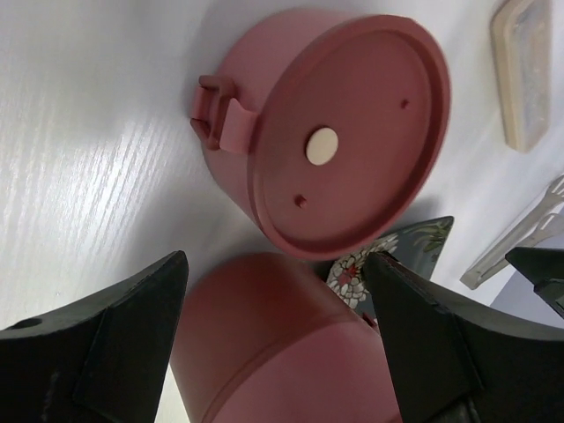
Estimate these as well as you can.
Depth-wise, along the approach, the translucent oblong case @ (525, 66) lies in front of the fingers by 25 centimetres.
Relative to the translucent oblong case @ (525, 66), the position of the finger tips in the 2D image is lower.
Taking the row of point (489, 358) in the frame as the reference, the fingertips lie above it.
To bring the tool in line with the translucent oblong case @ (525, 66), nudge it right.
